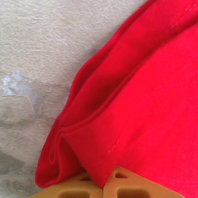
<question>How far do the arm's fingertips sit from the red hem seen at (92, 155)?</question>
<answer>2.4 cm</answer>
